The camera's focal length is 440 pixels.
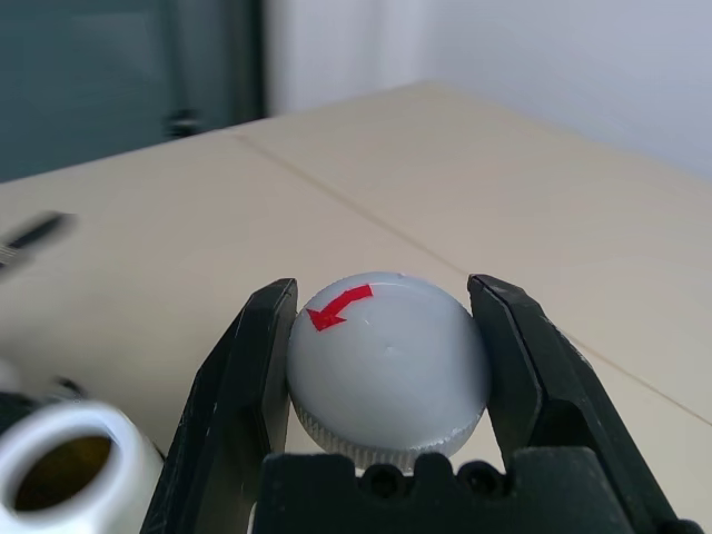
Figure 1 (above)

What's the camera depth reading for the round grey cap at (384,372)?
roughly 0.100 m
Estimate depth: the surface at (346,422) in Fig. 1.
roughly 0.095 m
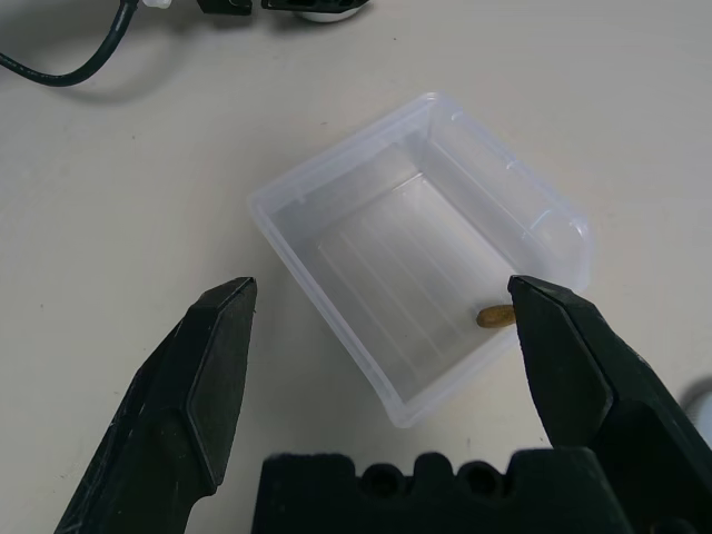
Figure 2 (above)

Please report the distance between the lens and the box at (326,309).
roughly 0.200 m
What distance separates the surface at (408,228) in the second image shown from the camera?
roughly 0.234 m
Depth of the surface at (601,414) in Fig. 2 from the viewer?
roughly 0.078 m
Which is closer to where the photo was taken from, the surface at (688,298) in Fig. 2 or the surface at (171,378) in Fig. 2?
the surface at (171,378) in Fig. 2
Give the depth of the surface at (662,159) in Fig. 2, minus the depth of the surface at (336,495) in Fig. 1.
0.193 m
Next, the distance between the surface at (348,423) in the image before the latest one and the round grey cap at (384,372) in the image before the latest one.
roughly 0.014 m
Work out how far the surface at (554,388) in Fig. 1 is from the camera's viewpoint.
roughly 0.079 m
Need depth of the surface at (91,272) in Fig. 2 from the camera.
roughly 0.230 m
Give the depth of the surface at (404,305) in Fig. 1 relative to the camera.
roughly 0.113 m
